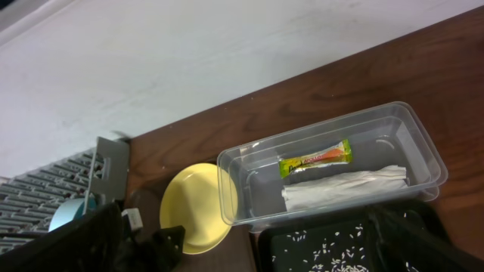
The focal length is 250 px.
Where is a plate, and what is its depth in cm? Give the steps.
Position in the image: (190, 201)
Edge pixels: (183, 170), (201, 252)
Apparent size = √((201 - 183)² + (252 - 170)²) = 84 px
Physical size ≈ 18.3 cm
Distance from the camera = focal length · physical size / apparent size = 250 · 18.3 / 84 = 54.5 cm
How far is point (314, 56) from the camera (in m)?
0.540
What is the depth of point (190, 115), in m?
0.662
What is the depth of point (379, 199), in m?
0.381
